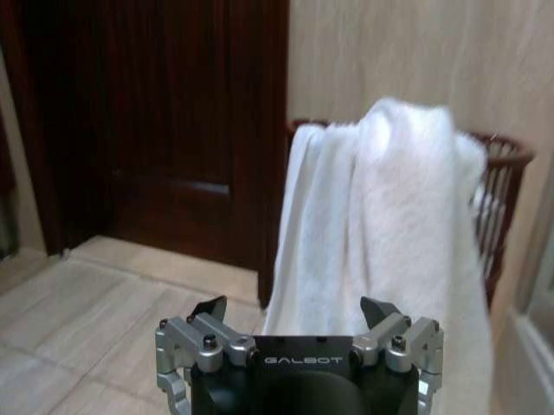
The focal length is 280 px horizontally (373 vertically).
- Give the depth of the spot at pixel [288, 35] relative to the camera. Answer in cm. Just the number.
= 55.0
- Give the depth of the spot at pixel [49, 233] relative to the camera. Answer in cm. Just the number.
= 89.5
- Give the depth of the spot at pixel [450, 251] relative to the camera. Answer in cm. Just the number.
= 28.4
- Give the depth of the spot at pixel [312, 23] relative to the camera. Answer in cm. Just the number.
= 53.6
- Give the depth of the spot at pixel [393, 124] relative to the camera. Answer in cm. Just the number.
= 31.1
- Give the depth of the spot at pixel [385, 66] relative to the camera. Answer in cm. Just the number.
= 51.9
